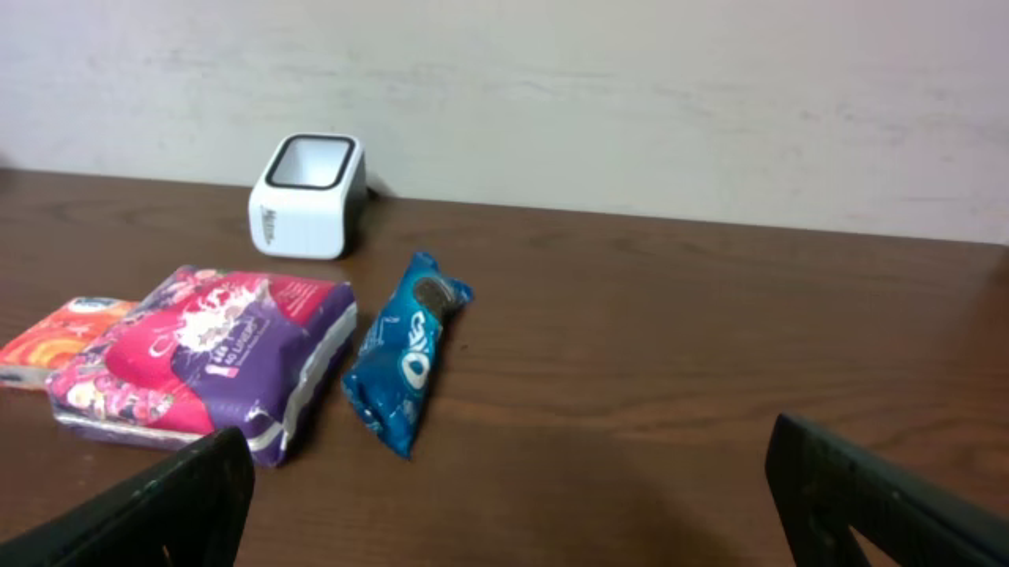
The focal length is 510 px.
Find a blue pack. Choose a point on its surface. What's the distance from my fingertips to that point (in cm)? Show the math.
Where the fingertips would meet: at (498, 469), depth: about 9.5 cm
Blue pack: at (387, 377), depth: about 30.2 cm
Forward = object depth - fingertip depth = 30.2 - 9.5 = 20.7 cm
Right of the fingertips: about -6.6 cm
Down from the fingertips: about 2.2 cm
Straight-line distance = sqrt(forward^2 + right^2 + down^2) = sqrt(20.7^2 + (-6.6)^2 + 2.2^2) = 21.8 cm
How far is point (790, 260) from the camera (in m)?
0.524
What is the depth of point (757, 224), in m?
0.595
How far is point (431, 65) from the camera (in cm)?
53.2
